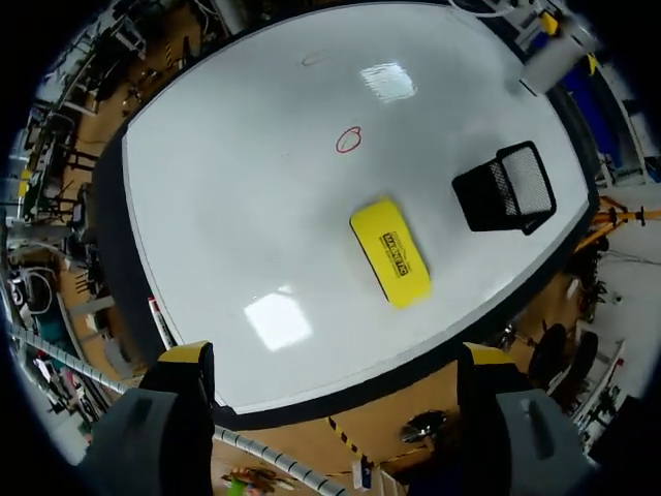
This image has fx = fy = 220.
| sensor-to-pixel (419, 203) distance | 235 millimetres |
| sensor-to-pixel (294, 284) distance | 243 millimetres |
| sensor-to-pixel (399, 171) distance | 233 millimetres |
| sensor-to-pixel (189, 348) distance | 76 millimetres |
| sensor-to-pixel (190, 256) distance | 242 millimetres |
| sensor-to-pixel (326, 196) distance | 236 millimetres |
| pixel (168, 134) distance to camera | 231 millimetres |
